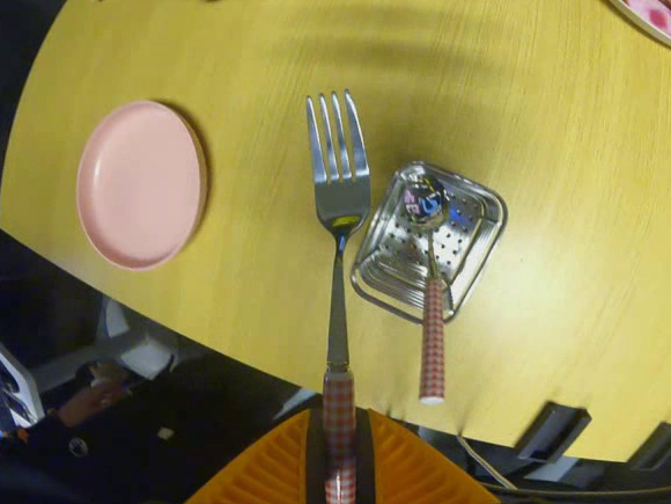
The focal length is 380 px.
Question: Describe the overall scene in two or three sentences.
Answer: A gripper with orange fingers holds a fork with a checkered handle above a light yellow wooden table. On the table are a pink oval dish and a small metal tray with holes, with a spoon resting on the tray. Part of another dish shows at the top right corner, and the area beyond the table's edge is dark and cluttered.

Question: Roughly how far is the spot at (546, 280) from the plate near (141, 184) in the actual scene? I need it in cm. A rough figure will do.
Answer: Just about 43 cm.

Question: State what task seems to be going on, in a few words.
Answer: Moving a fork, perhaps to the metal tray

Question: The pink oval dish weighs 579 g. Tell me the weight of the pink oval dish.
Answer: 579 g

Question: Measure how much further back the plate near (141, 184) is relative to the spot at (546, 280). I need it in cm. A rough figure will do.
Answer: Roughly 11 cm.

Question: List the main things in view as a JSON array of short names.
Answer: ["fork", "spoon", "metal tray with holes", "pink dish", "partly visible pink-patterned dish", "wooden table", "orange gripper fingers"]

